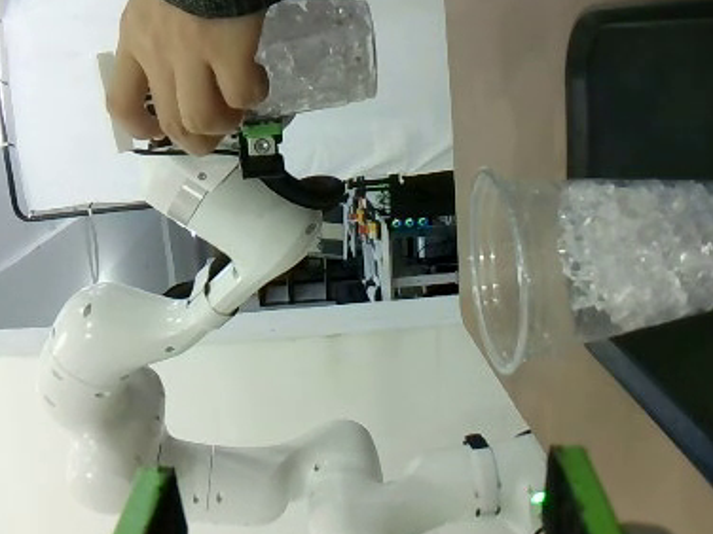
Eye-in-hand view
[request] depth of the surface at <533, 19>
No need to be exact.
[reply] about 726 mm
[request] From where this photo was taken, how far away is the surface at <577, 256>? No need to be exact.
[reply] about 282 mm
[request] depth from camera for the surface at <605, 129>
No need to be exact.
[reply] about 547 mm
